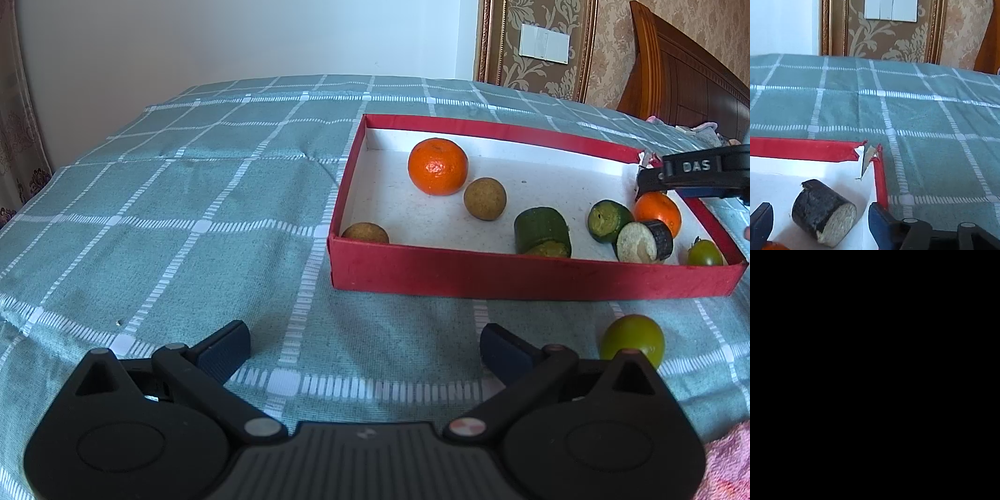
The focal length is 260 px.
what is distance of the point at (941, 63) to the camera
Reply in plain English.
980 mm.
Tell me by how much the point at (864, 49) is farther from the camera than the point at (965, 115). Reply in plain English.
By about 411 mm.
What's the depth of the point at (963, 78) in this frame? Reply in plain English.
It's roughly 518 mm from the lens.
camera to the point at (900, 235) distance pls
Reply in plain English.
It's 93 mm away.
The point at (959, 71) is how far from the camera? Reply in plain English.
It's about 545 mm away.
